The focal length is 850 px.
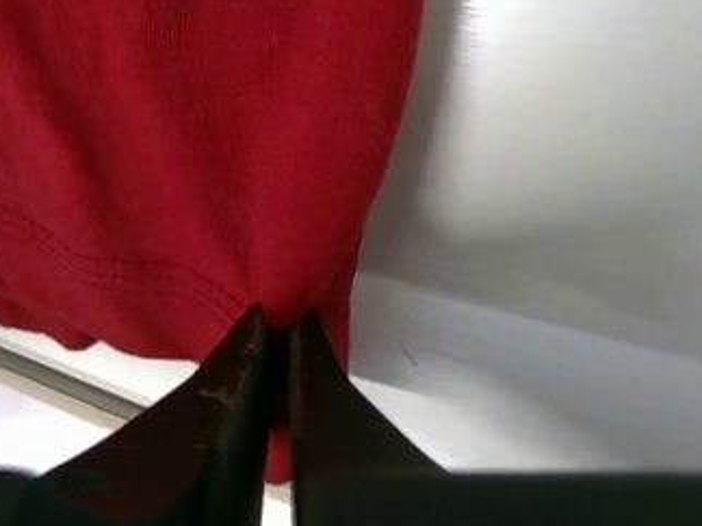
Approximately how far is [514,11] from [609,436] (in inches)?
3.12

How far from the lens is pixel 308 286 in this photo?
143mm

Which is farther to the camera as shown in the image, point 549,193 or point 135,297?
point 135,297

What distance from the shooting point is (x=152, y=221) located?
158 millimetres

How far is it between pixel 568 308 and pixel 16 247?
11.9cm

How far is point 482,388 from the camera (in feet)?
0.520

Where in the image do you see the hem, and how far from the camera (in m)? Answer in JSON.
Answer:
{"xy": [72, 252], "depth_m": 0.171}

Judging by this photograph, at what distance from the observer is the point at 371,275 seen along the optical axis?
0.500 ft

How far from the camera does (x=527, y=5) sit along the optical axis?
0.346 ft

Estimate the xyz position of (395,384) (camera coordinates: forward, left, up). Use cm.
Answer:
(17.0, -0.9, -2.4)

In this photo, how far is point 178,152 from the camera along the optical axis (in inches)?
5.55

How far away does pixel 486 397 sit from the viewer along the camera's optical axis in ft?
0.524

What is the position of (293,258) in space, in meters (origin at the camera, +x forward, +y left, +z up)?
(0.140, 0.010, 0.001)

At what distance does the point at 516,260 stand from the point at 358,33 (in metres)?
0.045

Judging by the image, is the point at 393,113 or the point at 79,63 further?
the point at 79,63

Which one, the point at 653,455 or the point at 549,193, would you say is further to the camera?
the point at 653,455

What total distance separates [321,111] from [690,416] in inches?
3.00

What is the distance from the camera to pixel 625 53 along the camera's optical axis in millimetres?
104
